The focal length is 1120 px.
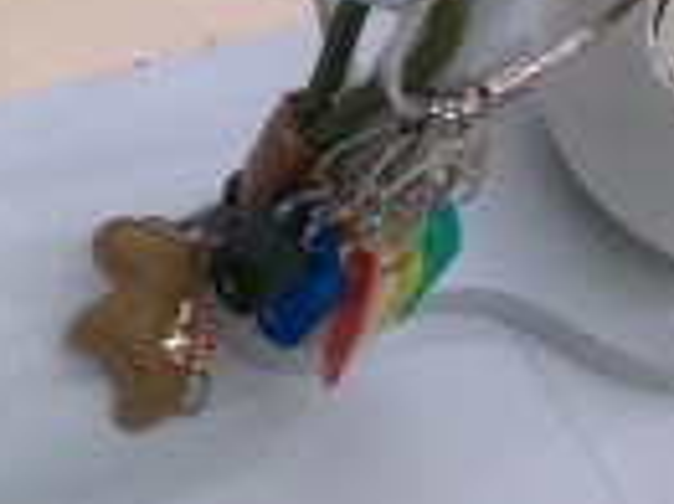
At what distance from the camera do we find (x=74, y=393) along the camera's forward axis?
0.306 metres

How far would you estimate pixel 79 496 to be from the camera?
0.293 m

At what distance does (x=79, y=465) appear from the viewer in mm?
297

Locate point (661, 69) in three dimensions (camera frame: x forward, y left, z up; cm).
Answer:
(31.0, -8.8, 5.1)

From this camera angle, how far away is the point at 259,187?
0.281 metres

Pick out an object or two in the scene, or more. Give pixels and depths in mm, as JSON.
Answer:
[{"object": "brown charm", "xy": [141, 316], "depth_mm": 310}]

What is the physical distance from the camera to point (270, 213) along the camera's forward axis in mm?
278

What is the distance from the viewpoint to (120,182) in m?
0.343

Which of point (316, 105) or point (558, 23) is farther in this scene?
point (558, 23)

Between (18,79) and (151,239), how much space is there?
9.8 centimetres

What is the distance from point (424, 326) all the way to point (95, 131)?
0.395ft

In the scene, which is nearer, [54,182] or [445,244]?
[445,244]

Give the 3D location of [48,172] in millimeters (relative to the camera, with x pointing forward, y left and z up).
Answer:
(336, 89, 24)

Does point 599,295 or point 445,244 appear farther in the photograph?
point 599,295

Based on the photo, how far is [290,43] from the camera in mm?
393

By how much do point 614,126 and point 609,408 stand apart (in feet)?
0.298

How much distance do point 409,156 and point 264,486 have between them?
11.2 centimetres

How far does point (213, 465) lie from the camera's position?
12.21 inches
